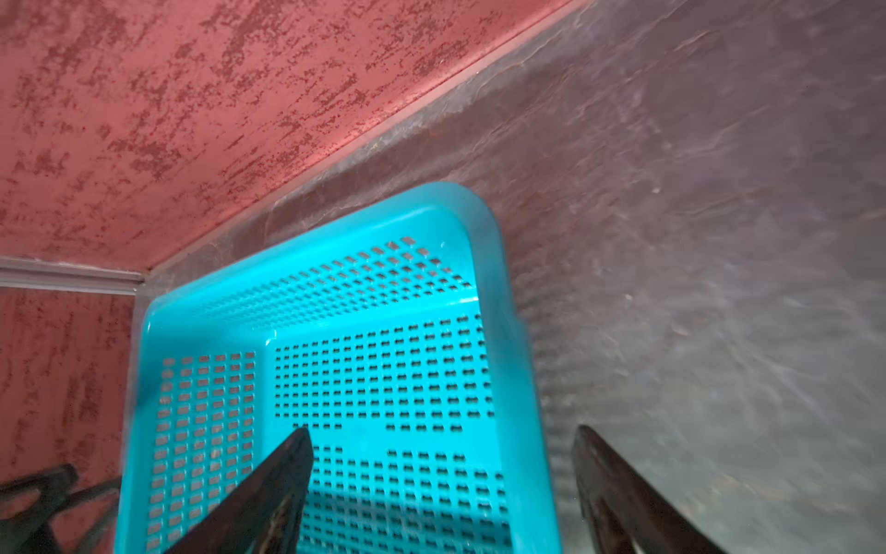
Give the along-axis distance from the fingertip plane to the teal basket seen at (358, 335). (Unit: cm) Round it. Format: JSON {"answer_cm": 18}
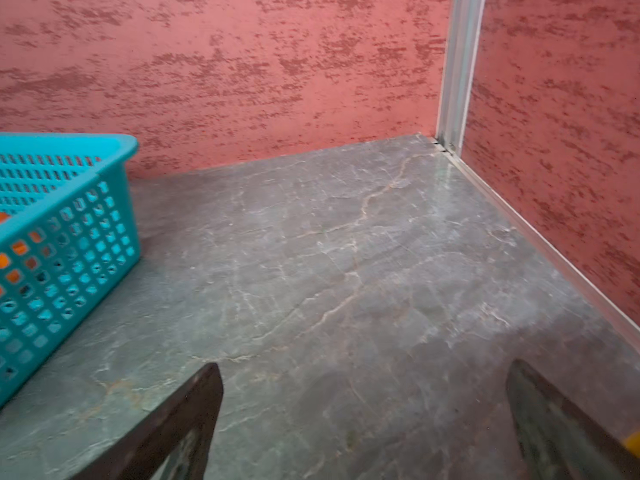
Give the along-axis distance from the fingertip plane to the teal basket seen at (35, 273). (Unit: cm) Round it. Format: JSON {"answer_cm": 9}
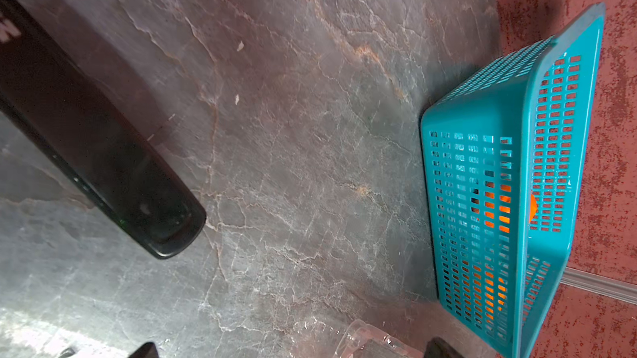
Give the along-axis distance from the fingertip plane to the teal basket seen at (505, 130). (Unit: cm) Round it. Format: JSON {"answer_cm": 16}
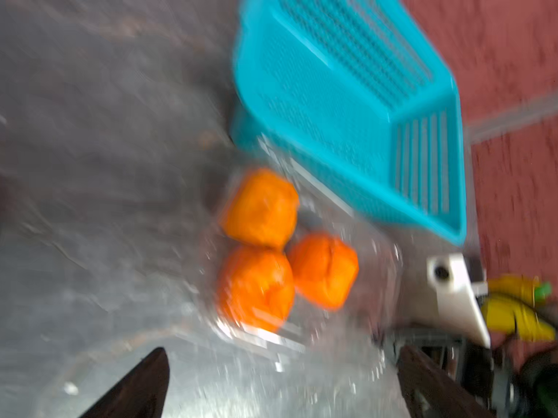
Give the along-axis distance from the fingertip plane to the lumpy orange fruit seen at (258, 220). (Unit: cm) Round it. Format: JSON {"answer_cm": 13}
